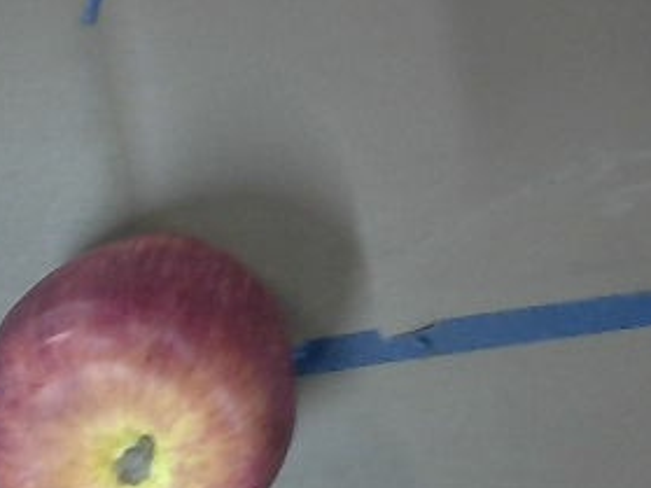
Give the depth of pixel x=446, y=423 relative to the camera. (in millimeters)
300 millimeters
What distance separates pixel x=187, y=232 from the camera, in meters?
0.293 meters
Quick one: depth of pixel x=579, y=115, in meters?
0.278 meters
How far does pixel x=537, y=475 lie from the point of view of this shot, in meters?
0.301 meters
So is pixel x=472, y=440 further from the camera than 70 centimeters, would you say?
no
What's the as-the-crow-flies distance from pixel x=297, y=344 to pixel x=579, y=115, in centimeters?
9.7 centimeters
